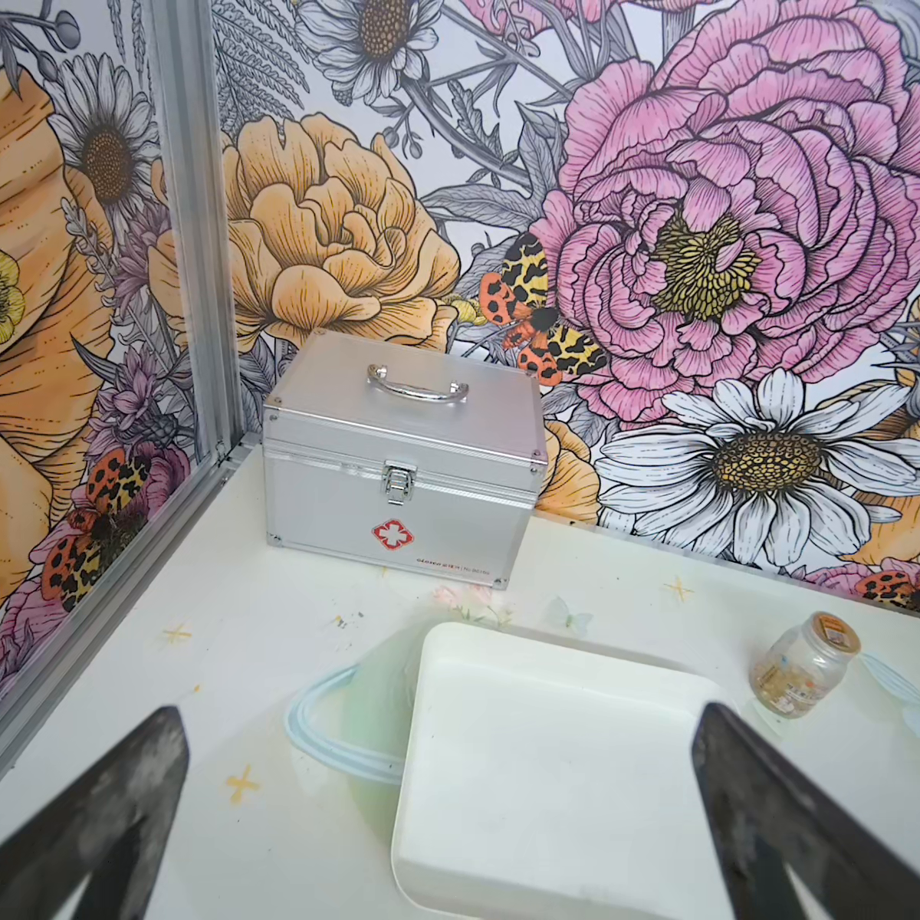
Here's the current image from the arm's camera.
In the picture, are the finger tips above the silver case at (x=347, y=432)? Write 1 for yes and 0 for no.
0
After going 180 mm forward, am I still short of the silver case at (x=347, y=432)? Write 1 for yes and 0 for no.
1
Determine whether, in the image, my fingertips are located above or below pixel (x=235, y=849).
above
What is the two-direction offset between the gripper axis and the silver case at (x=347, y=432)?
8.7 cm to the left; 10.5 cm down
